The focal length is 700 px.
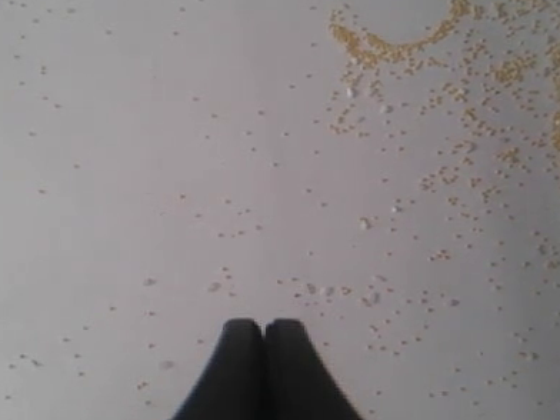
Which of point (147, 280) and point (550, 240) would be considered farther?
point (550, 240)

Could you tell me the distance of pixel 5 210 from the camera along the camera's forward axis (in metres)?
0.302

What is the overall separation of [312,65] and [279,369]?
0.780 ft

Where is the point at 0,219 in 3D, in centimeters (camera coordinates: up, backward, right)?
(-0.4, -30.2, -12.1)

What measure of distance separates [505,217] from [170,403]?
17.4 centimetres

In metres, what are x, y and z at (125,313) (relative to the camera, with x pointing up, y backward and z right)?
(-0.046, -0.311, -0.069)

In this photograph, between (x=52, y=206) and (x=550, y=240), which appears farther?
(x=550, y=240)

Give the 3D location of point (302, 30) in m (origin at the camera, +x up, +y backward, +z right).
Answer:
(0.081, -0.316, 0.010)

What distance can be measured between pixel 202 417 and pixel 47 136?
244 mm

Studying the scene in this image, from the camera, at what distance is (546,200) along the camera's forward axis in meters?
0.331

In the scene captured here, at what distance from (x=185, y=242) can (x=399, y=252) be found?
0.321 ft

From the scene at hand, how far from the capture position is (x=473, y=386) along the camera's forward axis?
0.332 m

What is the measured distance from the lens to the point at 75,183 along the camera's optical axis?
1.003 feet

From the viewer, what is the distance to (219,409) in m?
0.087

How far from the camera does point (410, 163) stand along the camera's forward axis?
324 millimetres

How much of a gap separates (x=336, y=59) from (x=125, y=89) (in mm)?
96

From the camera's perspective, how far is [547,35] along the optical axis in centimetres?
32.9

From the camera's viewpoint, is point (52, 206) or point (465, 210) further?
point (465, 210)

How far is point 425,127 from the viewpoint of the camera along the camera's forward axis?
12.76 inches

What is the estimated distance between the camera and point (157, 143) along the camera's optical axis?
1.016 ft

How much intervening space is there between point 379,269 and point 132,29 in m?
0.155
